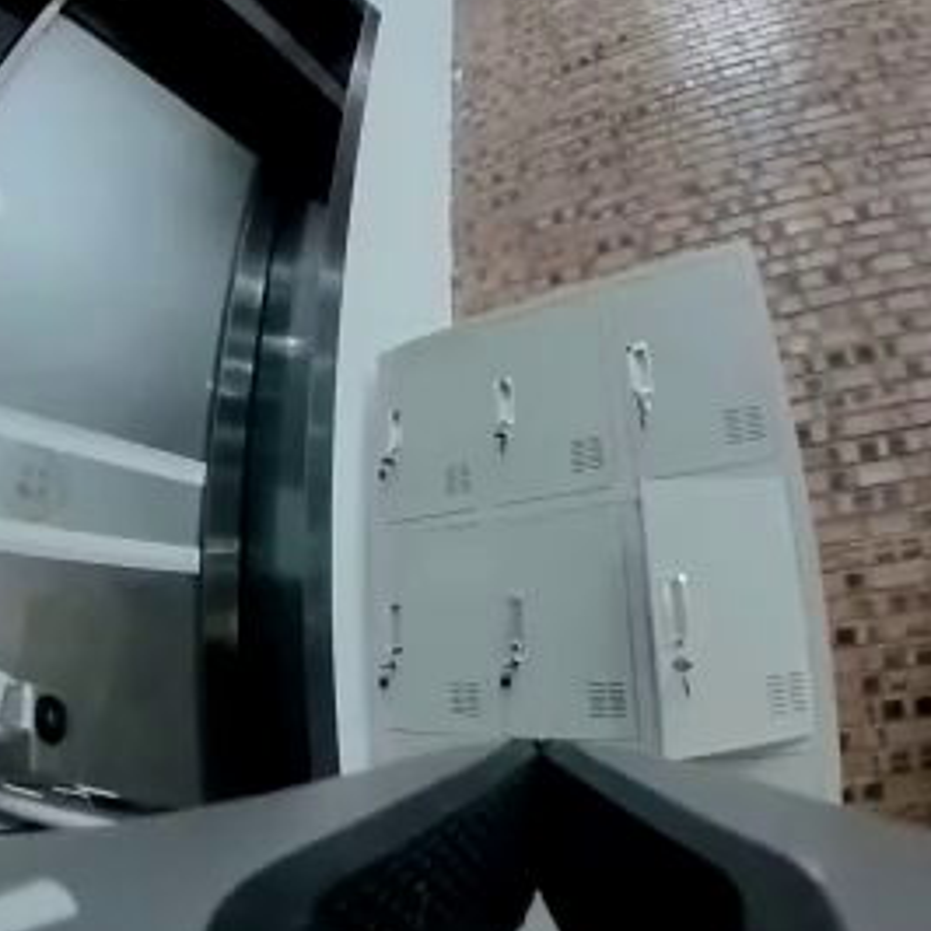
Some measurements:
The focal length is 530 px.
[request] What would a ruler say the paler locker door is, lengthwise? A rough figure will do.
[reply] roughly 42 cm
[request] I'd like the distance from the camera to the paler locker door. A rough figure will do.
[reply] roughly 76 cm
